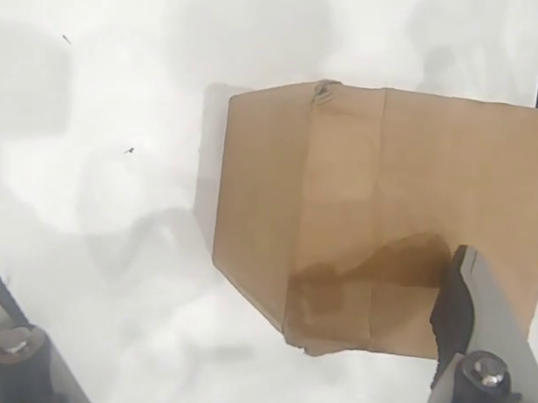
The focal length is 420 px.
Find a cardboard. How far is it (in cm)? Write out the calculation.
Position in the image: (349, 194)
Endpoints: (383, 352), (416, 92)
Size in the image = sqrt((416 - 383)^2 + (352 - 92)^2) = 262 px
True size ≈ 7.8 cm
Distance from the camera = focal length * true size / size in the image = 420 * 7.8 / 262 = 12.5 cm
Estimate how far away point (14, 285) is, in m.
0.170
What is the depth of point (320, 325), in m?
0.130
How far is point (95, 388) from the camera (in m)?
0.193
